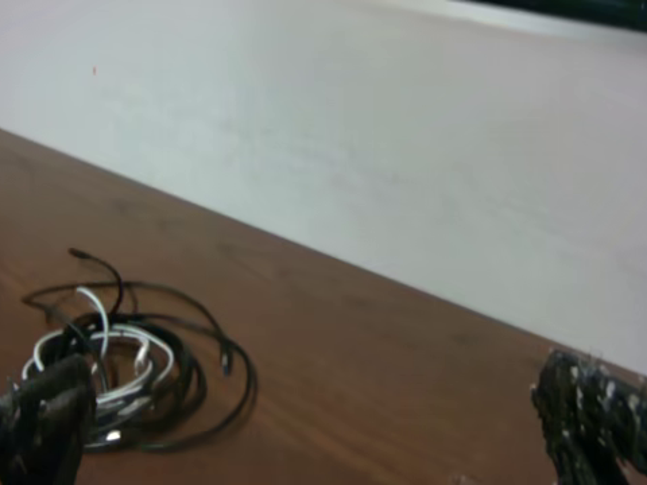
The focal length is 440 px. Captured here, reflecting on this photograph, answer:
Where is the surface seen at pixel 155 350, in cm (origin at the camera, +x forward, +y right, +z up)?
(39.3, -15.3, -9.9)

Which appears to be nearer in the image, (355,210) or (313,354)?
(313,354)

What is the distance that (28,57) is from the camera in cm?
78.3

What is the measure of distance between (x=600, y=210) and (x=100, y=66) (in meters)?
0.784

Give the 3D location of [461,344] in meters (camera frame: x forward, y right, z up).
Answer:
(0.527, 0.164, -0.121)

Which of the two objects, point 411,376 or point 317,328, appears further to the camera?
point 317,328

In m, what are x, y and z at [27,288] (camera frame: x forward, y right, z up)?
(0.430, -0.299, -0.047)

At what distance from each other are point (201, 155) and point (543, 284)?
0.538m

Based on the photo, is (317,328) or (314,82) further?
(314,82)

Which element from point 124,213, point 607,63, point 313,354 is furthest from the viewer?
point 124,213

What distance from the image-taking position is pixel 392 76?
0.567 metres

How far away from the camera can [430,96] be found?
55.8 cm

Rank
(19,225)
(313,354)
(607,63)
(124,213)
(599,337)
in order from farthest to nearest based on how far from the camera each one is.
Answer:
(124,213)
(599,337)
(19,225)
(607,63)
(313,354)

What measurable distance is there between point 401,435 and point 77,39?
0.794 meters

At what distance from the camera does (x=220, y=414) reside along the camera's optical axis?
1.139 ft

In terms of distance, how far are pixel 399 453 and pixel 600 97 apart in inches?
17.33

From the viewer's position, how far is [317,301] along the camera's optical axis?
54.0 cm

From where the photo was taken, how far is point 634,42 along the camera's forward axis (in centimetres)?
47.3

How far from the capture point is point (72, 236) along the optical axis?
543 mm

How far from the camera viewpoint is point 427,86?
1.824 feet

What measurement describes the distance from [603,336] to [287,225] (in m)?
0.455

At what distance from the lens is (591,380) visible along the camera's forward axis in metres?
0.083

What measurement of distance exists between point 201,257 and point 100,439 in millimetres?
299
